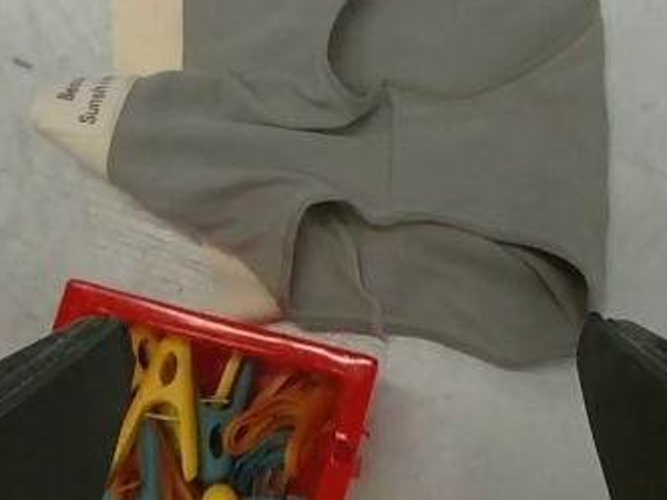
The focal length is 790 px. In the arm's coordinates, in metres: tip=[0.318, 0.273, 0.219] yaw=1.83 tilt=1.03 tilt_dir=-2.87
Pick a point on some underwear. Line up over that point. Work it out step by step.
Underwear: pixel (420, 127)
Where the gripper would land: (357, 342)
Offset right in the picture ≈ 0.030 m
Offset up in the picture ≈ 0.102 m
Picture right, in the arm's axes = (cos(yaw), sin(yaw)) = (cos(1.83), sin(1.83)) = (-0.256, 0.967)
Picture up, in the arm's axes = (-sin(yaw), cos(yaw)) = (-0.967, -0.256)
Move = offset right · picture right + offset up · picture up = 0.030 · (-0.256, 0.967) + 0.102 · (-0.967, -0.256) = (-0.106, 0.003) m
Target = tip + move = (0.318, 0.273) + (-0.106, 0.003) = (0.212, 0.276) m
Distance to move = √((-0.106)² + 0.003²) = 0.106 m
Lined up before the move (within 0.02 m)? 0.106 ≥ 0.02, so no
